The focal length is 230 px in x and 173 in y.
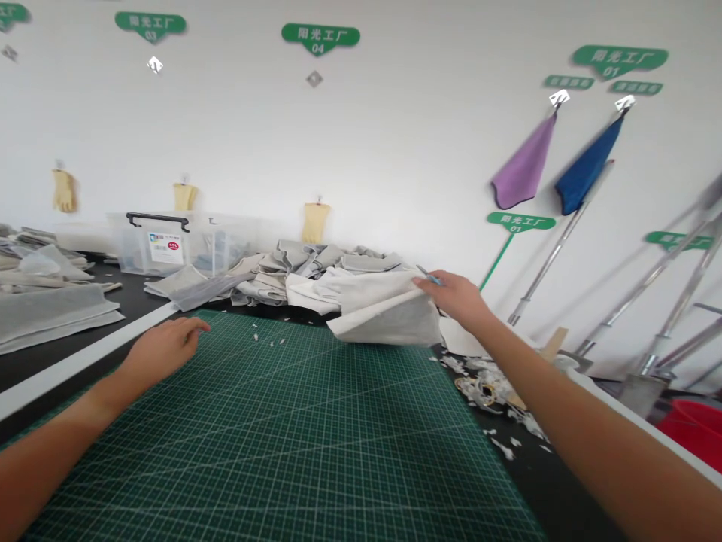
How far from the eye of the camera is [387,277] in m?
0.47

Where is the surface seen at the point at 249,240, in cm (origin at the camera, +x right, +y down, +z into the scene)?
(-55.6, -20.3, 106.7)

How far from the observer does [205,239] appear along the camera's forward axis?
910 mm

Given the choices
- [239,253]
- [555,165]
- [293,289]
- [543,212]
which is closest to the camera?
[293,289]

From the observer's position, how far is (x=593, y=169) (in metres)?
1.23

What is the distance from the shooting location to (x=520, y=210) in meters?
1.34

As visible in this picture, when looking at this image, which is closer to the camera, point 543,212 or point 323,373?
point 323,373

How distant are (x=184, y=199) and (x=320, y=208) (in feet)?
2.59

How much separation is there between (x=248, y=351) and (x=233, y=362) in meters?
0.04

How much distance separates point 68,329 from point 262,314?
0.43m

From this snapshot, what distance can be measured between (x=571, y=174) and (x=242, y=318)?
1.56 metres

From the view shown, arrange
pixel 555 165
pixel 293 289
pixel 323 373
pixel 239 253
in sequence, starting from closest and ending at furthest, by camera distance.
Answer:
pixel 323 373 < pixel 293 289 < pixel 239 253 < pixel 555 165

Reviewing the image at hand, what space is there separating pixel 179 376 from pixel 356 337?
0.34 meters

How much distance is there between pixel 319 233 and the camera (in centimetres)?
123.4

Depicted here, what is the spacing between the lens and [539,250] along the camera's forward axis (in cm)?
149.1

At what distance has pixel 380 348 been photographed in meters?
0.57

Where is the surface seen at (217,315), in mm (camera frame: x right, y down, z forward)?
(-379, 156, 550)

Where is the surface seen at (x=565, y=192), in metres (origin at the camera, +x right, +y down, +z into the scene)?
(0.913, -0.477, 1.265)

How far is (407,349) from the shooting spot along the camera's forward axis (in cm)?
59.3

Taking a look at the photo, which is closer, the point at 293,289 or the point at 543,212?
the point at 293,289

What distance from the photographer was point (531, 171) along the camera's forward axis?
1192 millimetres

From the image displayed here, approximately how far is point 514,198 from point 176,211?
177.8 cm
